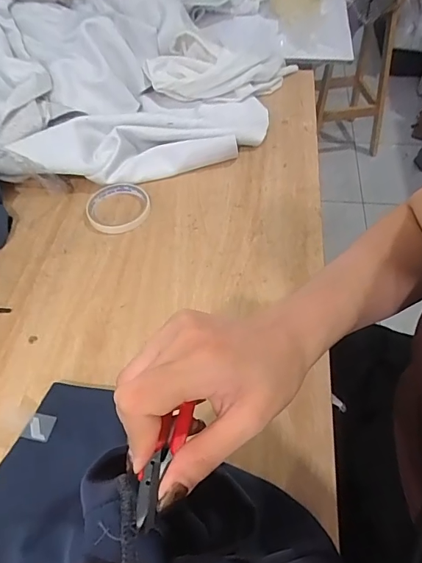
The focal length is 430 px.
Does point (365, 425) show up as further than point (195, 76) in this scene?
No

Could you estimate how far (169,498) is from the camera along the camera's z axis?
0.643 ft

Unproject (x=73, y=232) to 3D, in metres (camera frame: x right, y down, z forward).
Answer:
(-0.189, -0.068, 0.603)

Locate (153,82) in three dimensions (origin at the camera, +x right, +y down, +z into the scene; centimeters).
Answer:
(-9.9, -34.1, 75.5)

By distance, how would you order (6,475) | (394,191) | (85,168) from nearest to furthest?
(6,475), (85,168), (394,191)

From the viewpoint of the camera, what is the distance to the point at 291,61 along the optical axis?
0.84m

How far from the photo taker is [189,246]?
1.898ft

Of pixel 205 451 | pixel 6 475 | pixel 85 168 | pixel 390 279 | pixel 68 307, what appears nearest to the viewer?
pixel 205 451

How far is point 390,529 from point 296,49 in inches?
32.45

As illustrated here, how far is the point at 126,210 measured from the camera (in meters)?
0.62

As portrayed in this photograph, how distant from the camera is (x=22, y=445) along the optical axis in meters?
0.41

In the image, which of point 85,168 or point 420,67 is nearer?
point 85,168

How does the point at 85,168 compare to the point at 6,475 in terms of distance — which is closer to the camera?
the point at 6,475

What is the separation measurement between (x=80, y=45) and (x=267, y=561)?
30.40 inches

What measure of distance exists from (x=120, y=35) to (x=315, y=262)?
1.836 ft

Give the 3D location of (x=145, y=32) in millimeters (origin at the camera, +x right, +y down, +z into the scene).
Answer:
(-120, -459, 817)

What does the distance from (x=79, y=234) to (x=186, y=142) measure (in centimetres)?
21.2

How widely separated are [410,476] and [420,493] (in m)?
0.01

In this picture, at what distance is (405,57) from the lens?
2.01 m

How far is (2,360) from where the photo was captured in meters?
0.49

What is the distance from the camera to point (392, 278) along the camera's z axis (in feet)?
1.10

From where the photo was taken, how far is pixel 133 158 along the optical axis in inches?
25.67

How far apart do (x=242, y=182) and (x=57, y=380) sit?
1.230 feet
